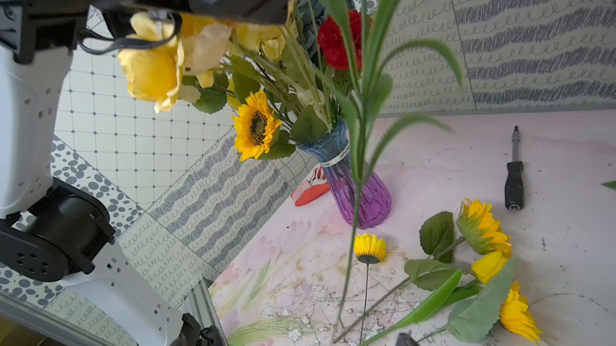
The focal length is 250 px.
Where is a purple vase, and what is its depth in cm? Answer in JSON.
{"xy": [376, 204], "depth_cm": 49.1}
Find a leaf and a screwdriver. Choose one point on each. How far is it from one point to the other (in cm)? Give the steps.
Leaf: pixel (474, 315), depth ≈ 29.7 cm
Screwdriver: pixel (515, 182), depth ≈ 38.4 cm
Offset across the image ≈ 19.7 cm
Depth offset = 38.4 − 29.7 = 8.7 cm
Total distance = √(offset across the image² + depth offset²) = √(19.7² + 8.7²) = 21.5 cm
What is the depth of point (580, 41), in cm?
39.0
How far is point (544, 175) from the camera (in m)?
0.386
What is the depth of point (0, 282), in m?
0.572
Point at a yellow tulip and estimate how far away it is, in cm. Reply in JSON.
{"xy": [487, 267], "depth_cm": 32.4}
